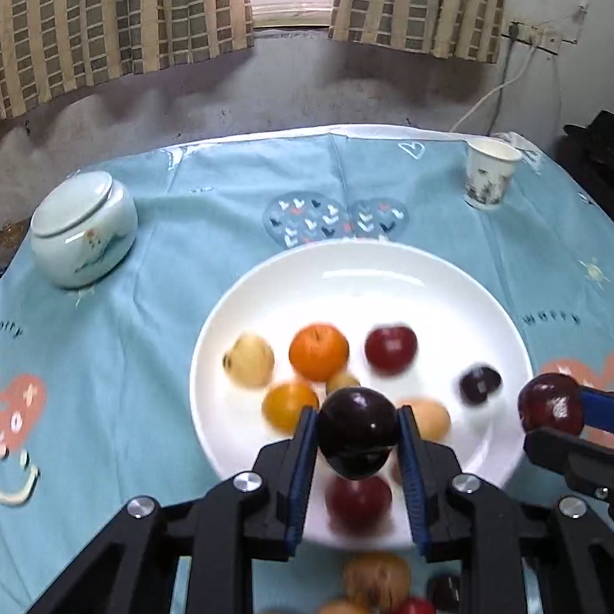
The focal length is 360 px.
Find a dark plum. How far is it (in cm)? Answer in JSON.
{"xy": [358, 431], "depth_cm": 10.6}
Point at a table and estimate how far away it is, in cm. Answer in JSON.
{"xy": [121, 333], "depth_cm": 27.4}
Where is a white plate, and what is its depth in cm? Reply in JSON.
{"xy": [296, 272], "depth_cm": 30.9}
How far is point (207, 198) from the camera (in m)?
0.380
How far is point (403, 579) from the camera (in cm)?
16.9
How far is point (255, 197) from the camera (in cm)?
39.6
